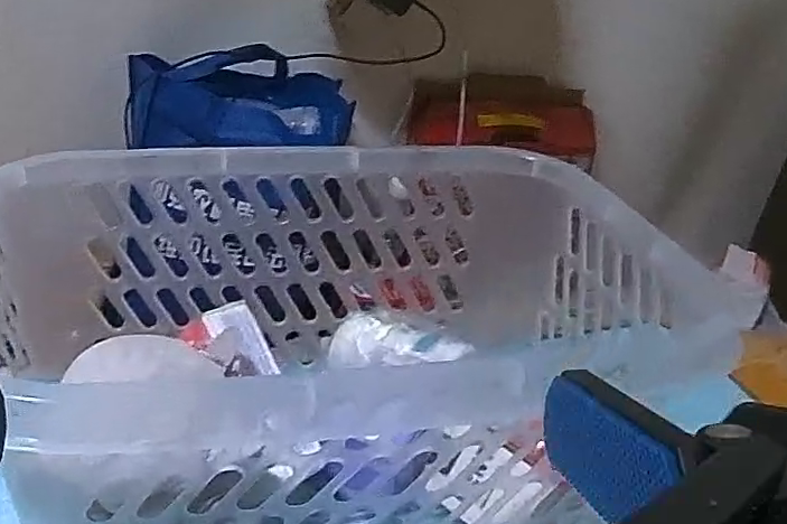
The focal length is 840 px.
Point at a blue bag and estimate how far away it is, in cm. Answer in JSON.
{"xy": [195, 103], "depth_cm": 93.9}
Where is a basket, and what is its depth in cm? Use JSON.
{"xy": [307, 487], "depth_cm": 25.3}
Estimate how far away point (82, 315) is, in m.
0.393
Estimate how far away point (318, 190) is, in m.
0.403
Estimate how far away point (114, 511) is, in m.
0.247
